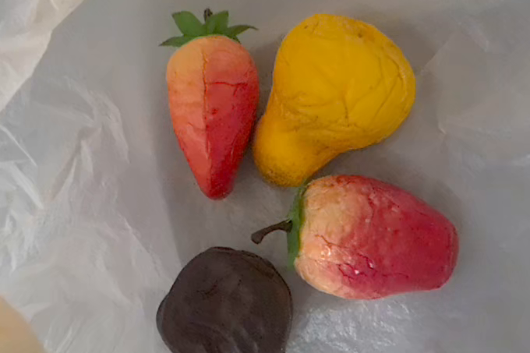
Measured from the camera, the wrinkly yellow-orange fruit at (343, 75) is 22.1 cm away.
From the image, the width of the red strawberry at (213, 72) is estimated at 4.2 cm.
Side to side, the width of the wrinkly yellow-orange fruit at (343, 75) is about 7.1 cm.
